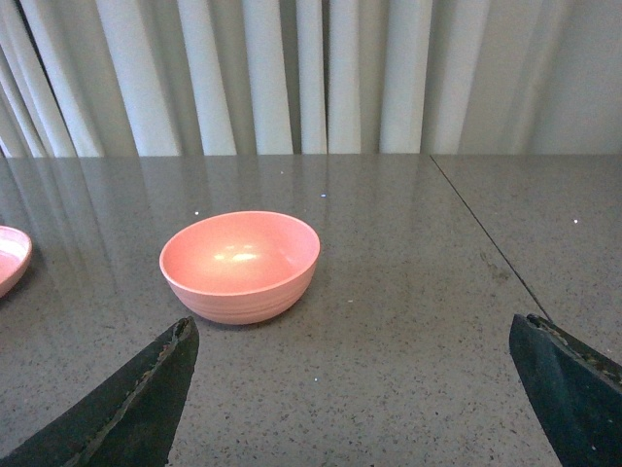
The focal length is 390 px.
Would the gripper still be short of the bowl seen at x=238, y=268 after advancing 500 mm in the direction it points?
No.
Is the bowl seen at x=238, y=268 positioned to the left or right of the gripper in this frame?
Left.
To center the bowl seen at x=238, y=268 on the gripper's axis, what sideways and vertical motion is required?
83 mm left, 154 mm down.
